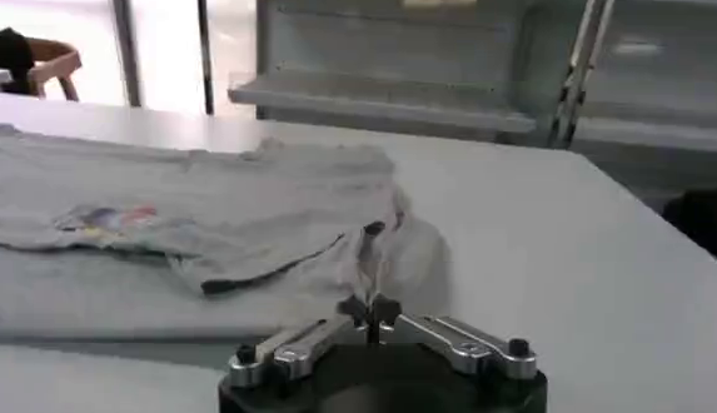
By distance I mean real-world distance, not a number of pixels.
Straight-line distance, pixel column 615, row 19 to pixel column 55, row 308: 166 centimetres.
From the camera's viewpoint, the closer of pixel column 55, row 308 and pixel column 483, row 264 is pixel column 55, row 308.
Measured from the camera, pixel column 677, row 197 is 153 centimetres away.
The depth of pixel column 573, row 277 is 34 centimetres.
